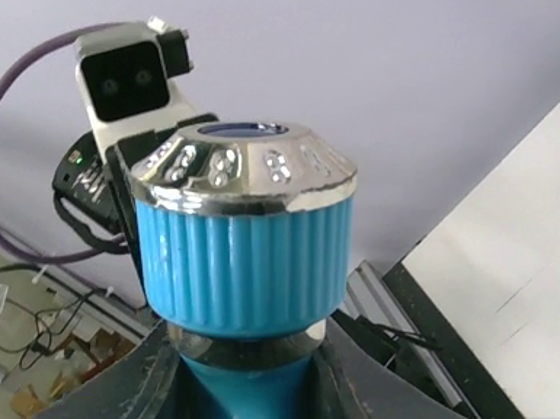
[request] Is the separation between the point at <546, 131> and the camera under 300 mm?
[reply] No
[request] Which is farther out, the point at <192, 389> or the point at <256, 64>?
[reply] The point at <256, 64>
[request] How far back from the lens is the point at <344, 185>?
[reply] 78 mm
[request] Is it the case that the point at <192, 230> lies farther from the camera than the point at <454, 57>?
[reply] No
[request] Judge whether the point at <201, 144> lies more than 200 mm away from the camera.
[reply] No
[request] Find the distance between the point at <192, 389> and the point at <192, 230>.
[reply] 43 mm
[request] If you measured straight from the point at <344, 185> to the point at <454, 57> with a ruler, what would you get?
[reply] 737 mm
